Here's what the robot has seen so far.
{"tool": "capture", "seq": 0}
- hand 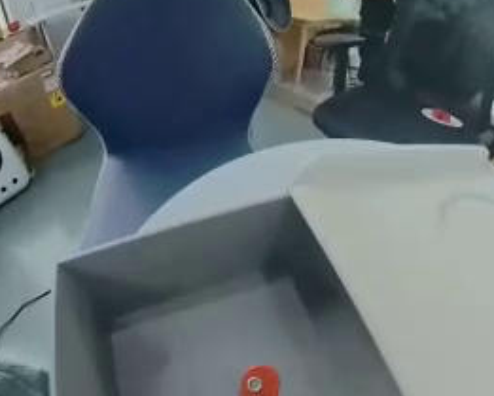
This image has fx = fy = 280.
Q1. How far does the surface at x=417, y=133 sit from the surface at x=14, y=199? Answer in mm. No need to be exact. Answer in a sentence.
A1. It comes to 1815 mm.

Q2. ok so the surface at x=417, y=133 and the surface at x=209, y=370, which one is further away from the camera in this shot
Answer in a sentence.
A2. The surface at x=417, y=133, it's more distant.

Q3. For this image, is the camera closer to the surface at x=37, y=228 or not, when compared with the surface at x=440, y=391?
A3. nope

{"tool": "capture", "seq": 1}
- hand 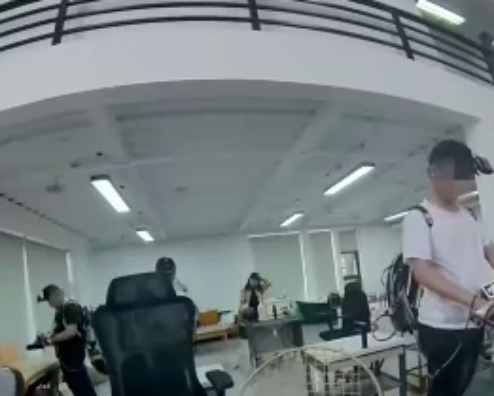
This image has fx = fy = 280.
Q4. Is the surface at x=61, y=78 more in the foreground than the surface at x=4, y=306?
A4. yep

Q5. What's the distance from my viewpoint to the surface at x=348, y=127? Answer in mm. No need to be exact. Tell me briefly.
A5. Approximately 3286 mm.

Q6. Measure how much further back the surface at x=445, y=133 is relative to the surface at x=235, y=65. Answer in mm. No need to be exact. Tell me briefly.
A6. Around 1369 mm, I think.

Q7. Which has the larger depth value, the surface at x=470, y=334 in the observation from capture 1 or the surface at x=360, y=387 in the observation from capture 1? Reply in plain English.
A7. Looks like the surface at x=360, y=387 in the observation from capture 1.

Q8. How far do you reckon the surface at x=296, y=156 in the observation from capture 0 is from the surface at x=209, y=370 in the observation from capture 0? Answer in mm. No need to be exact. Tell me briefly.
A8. Estimated: 227 mm.

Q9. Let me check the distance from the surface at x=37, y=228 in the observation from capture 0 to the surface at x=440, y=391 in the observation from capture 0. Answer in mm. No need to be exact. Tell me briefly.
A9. 1507 mm or so.

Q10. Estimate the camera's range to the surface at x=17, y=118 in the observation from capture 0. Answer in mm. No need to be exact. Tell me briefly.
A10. Depth: 1384 mm.

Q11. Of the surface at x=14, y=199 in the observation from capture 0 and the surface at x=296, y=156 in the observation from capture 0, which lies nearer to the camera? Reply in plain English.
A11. Should be the surface at x=296, y=156 in the observation from capture 0.

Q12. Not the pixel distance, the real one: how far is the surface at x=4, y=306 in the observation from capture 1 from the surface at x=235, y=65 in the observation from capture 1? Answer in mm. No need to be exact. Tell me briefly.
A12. Roughly 4162 mm.

